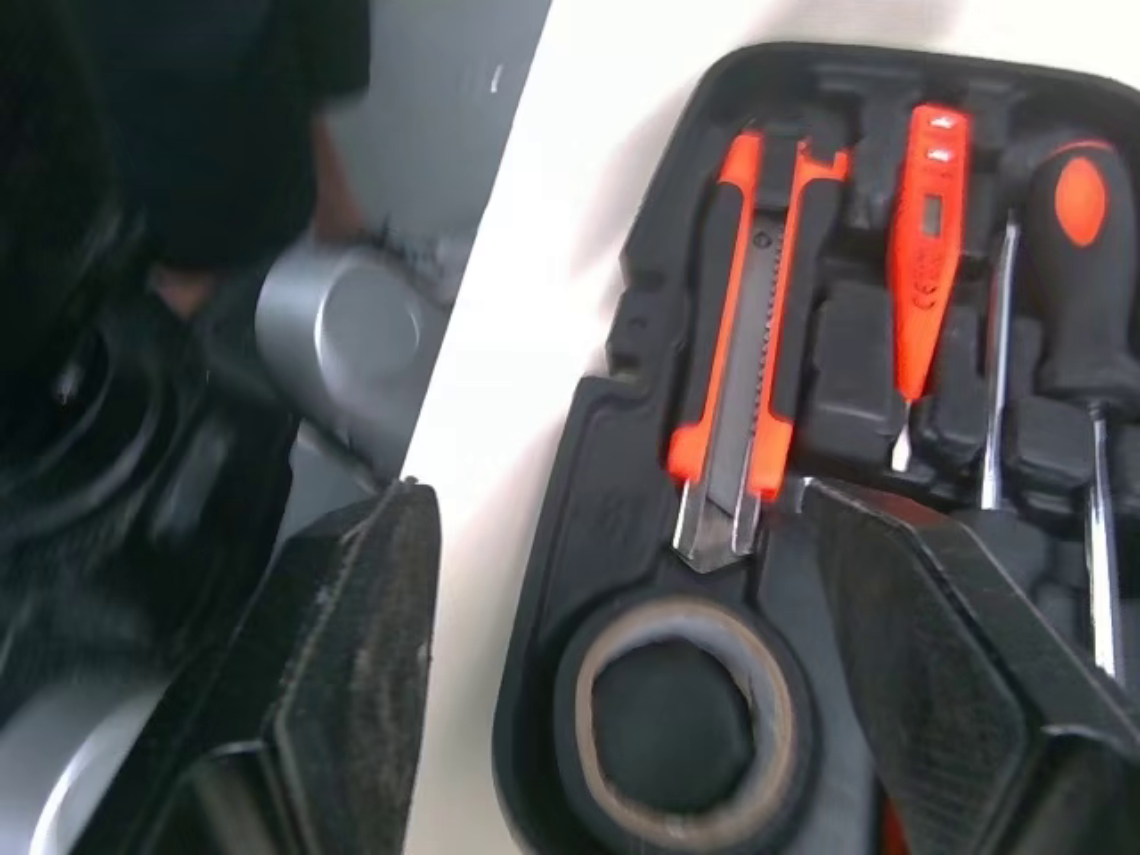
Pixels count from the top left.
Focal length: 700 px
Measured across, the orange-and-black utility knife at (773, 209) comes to 2.8 centimeters.
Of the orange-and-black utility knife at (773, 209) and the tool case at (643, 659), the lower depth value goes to the tool case.
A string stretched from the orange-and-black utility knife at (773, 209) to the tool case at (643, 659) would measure 13.1 centimeters.
